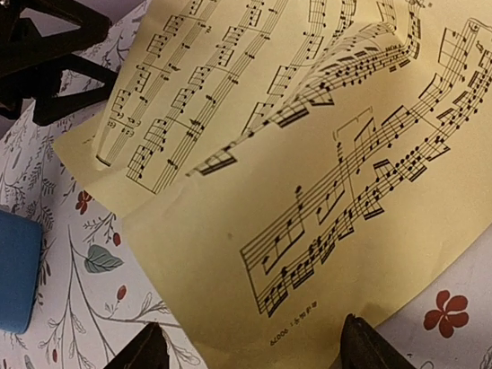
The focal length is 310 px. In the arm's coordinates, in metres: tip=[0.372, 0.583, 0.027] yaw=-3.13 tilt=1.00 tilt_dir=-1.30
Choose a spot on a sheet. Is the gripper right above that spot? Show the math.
Sheet: pixel (358, 220)
Going straight down, the gripper lands at: (270, 337)
Error right in the image ≈ 0.038 m
Error up in the image ≈ 0.038 m
Image right, in the arm's axes = (cos(yaw), sin(yaw)) = (cos(-3.13), sin(-3.13)) = (-1.000, -0.012)
Image up, in the arm's axes = (-sin(yaw), cos(yaw)) = (0.012, -1.000)
Move = error right × image right + error up × image up = 0.038 × (-1.000, -0.012) + 0.038 × (0.012, -1.000) = (-0.038, -0.038) m
Goal = tip + move = (0.372, 0.583) + (-0.038, -0.038) = (0.334, 0.545) m
Length of the move = √((-0.038)² + (-0.038)²) = 0.054 m
Lined up (within 0.02 m)? 0.054 ≥ 0.02, so no
